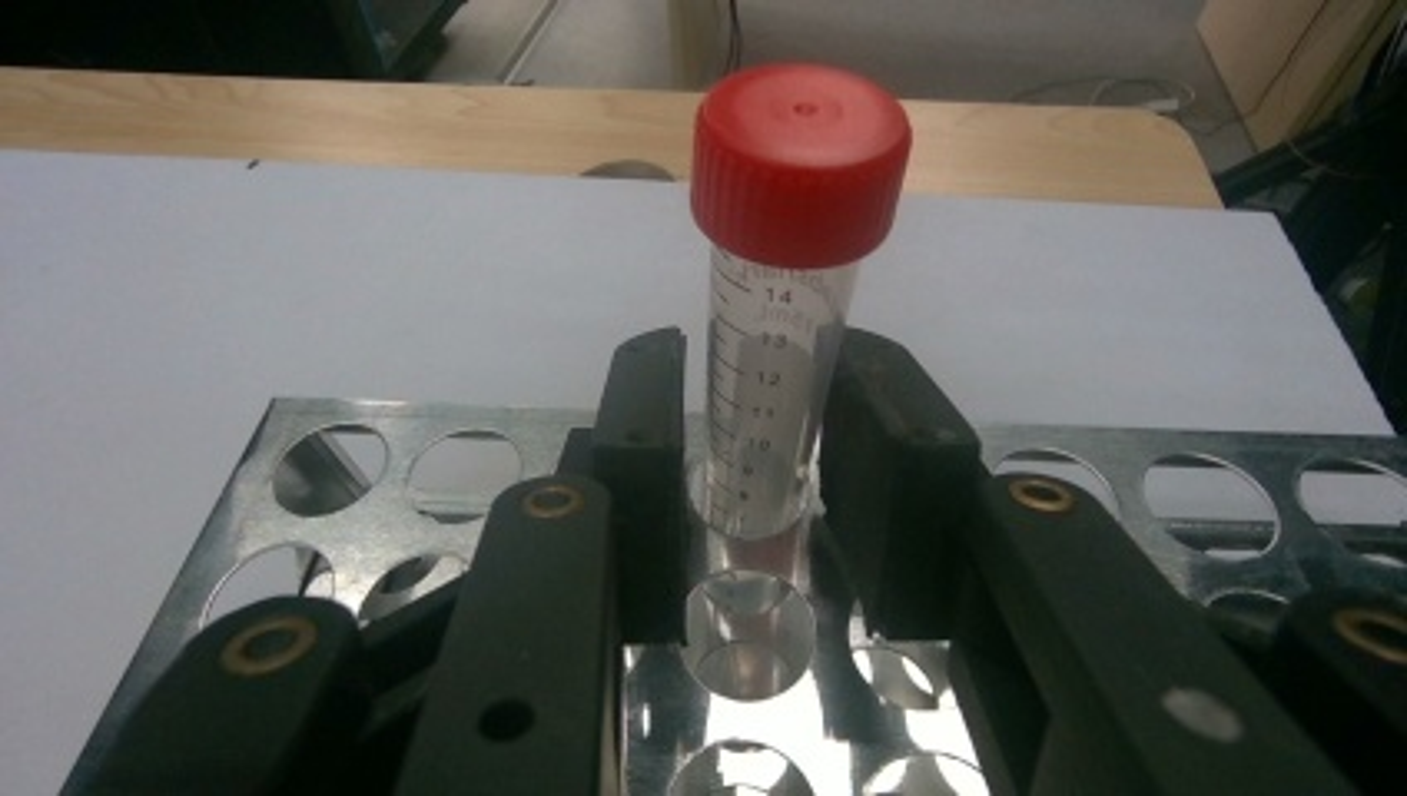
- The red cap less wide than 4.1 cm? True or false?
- true
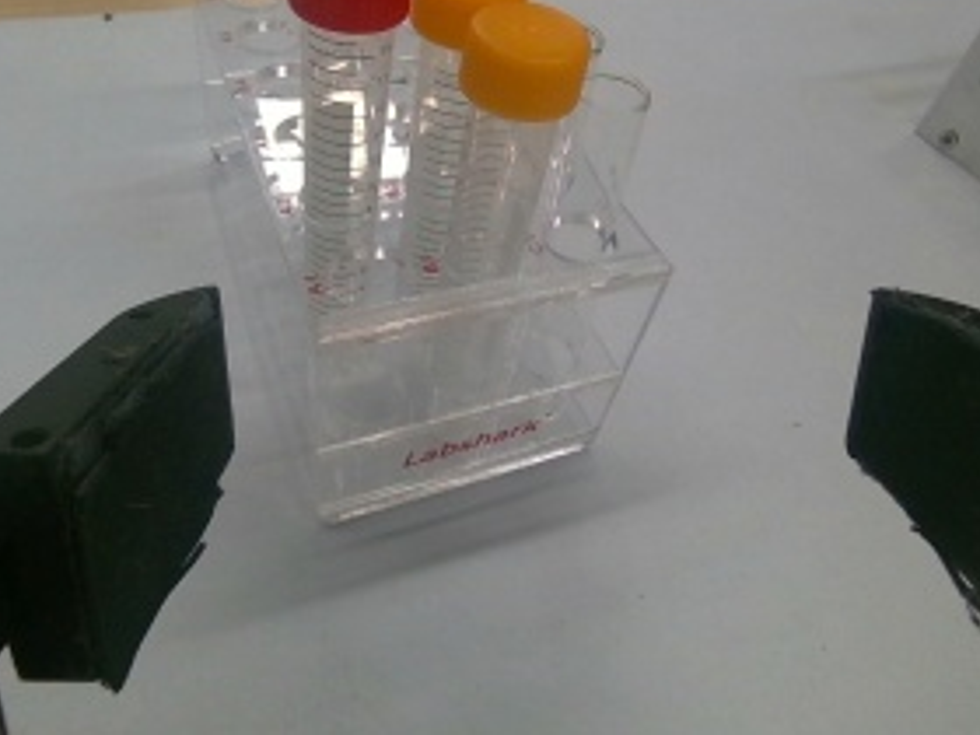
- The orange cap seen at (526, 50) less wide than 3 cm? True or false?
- true
